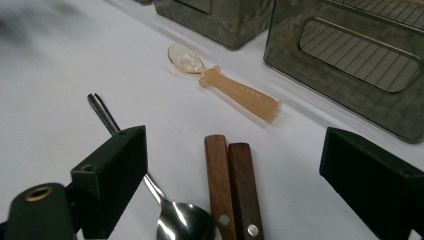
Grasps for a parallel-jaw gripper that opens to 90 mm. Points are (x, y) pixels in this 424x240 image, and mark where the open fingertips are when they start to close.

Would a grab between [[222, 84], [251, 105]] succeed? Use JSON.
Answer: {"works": false, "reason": "too_narrow"}

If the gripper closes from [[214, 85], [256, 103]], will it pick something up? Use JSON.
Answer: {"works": false, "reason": "too_narrow"}

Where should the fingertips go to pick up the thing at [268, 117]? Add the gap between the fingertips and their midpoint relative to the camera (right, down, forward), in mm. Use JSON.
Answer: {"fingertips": [[221, 104], [243, 82]], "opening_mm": 35, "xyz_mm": [20, -26, 199]}

